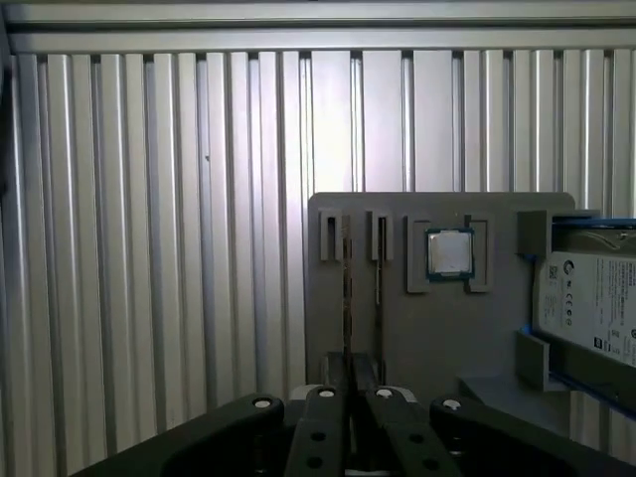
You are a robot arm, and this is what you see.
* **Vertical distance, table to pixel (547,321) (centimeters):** 3.2
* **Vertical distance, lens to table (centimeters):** 30.3
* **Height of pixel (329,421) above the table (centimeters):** 21.0
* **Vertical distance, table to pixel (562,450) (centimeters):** 22.4
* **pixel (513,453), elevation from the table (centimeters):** 21.9
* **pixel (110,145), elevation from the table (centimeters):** 0.0
